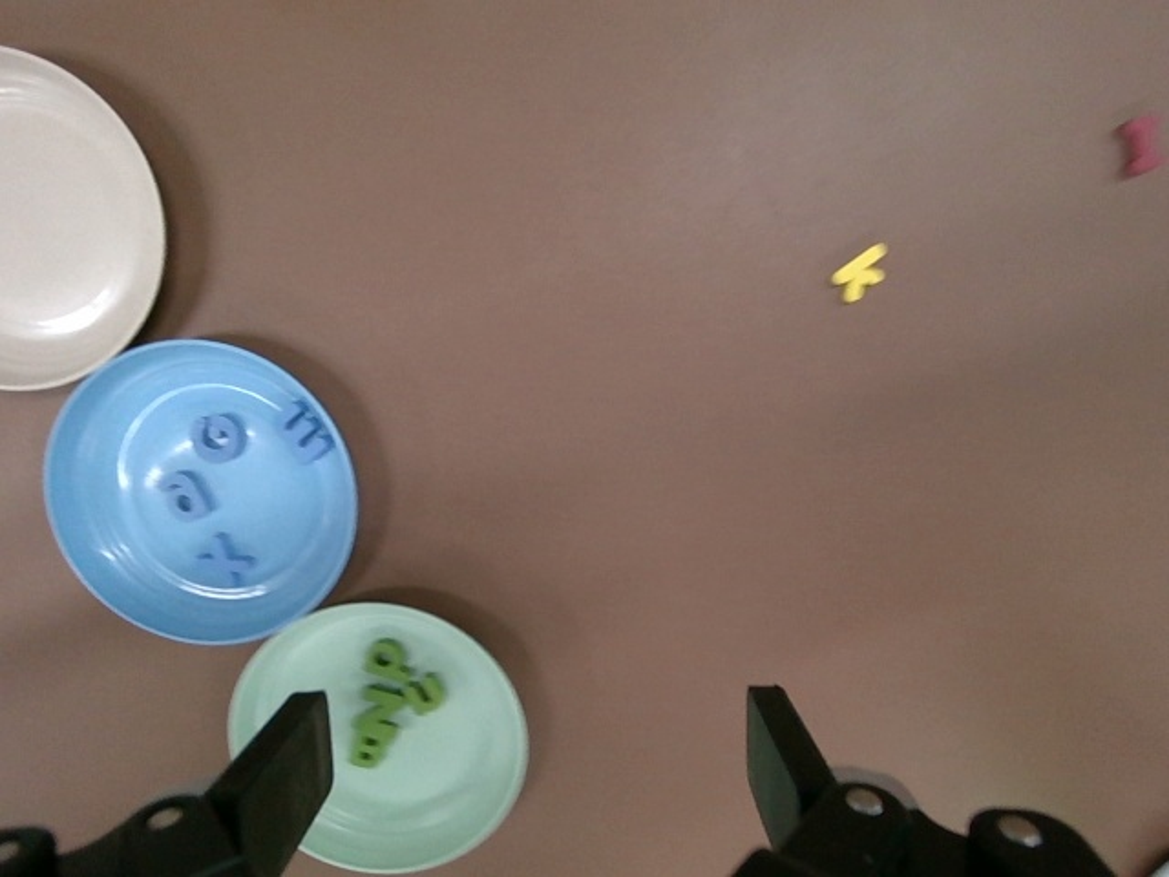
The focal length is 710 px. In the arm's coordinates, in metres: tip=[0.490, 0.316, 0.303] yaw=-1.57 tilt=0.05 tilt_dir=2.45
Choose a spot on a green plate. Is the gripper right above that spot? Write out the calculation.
Green plate: pixel (415, 812)
Going straight down, the gripper lands at: (581, 461)
Error right in the picture ≈ -0.122 m
Error up in the picture ≈ -0.251 m
Picture right, in the arm's axes = (cos(yaw), sin(yaw)) = (cos(-1.57), sin(-1.57)) = (0.001, -1.000)
Picture up, in the arm's axes = (-sin(yaw), cos(yaw)) = (1.000, 0.001)
Move = error right × picture right + error up × picture up = -0.122 × (0.001, -1.000) + (-0.251) × (1.000, 0.001) = (-0.251, 0.122) m
Goal = tip + move = (0.490, 0.316) + (-0.251, 0.122) = (0.239, 0.438) m
Length of the move = √((-0.251)² + 0.122²) = 0.279 m
Lined up (within 0.02 m)? 0.279 ≥ 0.02, so no
